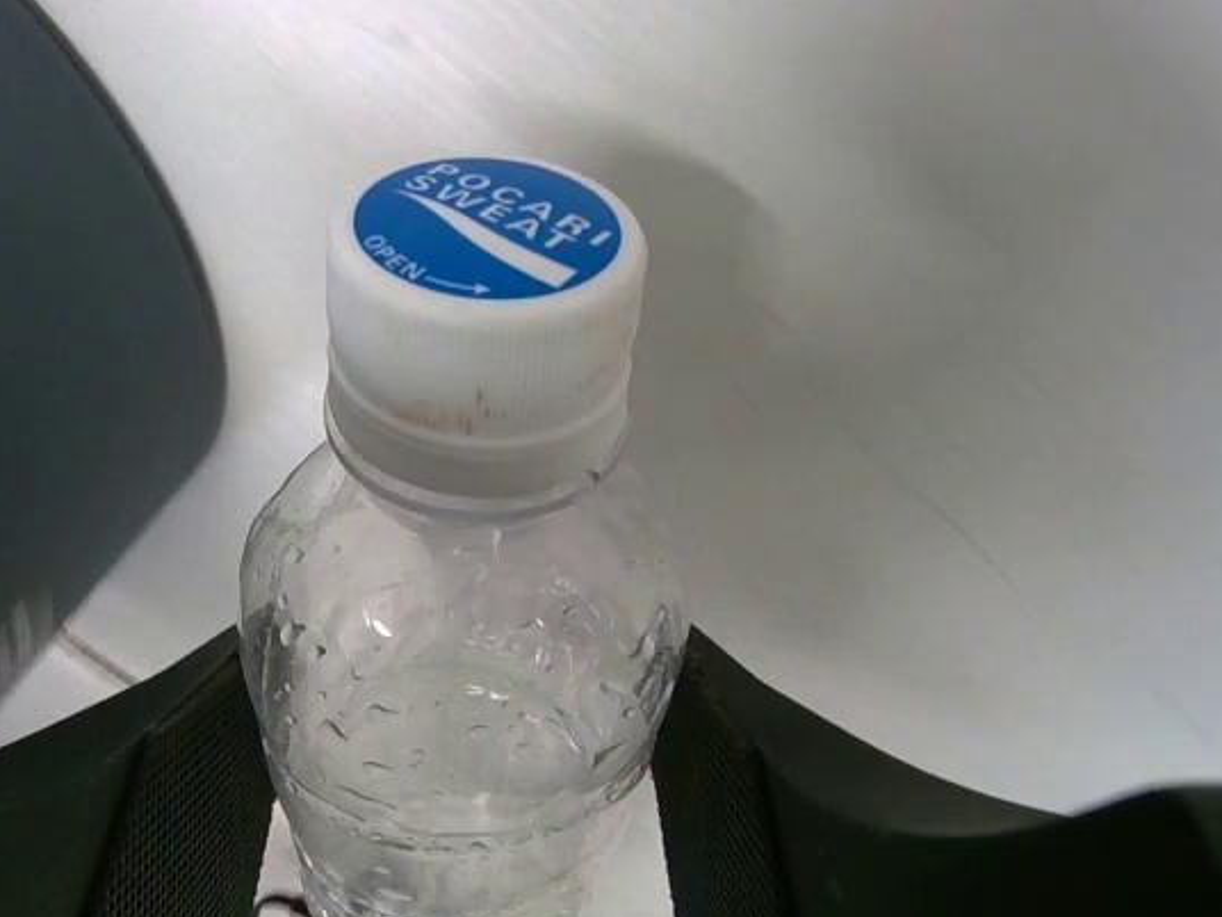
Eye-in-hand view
<question>What's the minimum gripper opening that fits around the white cap? Give it in mm.</question>
<answer>Roughly 30 mm.</answer>
<question>So how far away from us is the white cap in this picture? Give it in mm.</question>
<answer>Roughly 81 mm.</answer>
<question>What is the distance between the camera and the bottle? Give it in mm.</question>
<answer>Roughly 99 mm.</answer>
